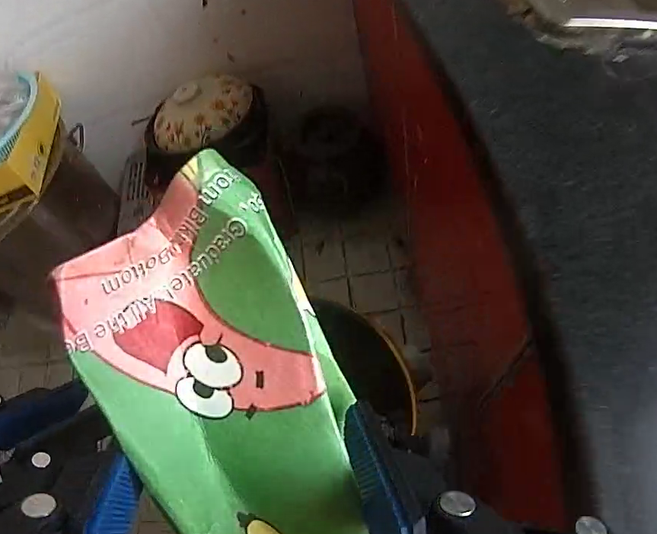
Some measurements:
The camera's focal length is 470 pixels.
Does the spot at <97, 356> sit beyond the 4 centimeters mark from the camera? Yes.
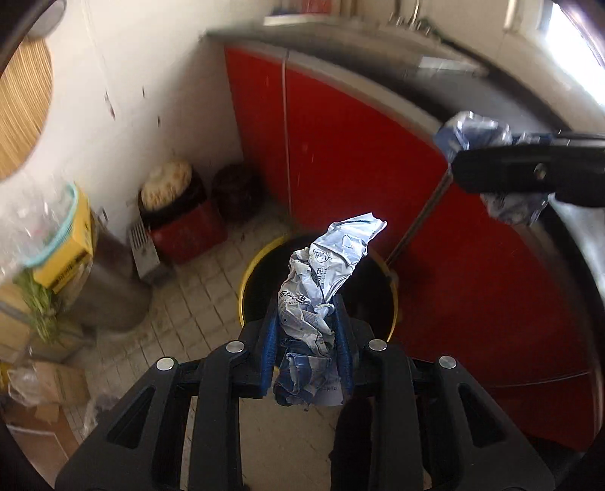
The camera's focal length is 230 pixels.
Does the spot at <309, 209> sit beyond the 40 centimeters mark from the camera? Yes.
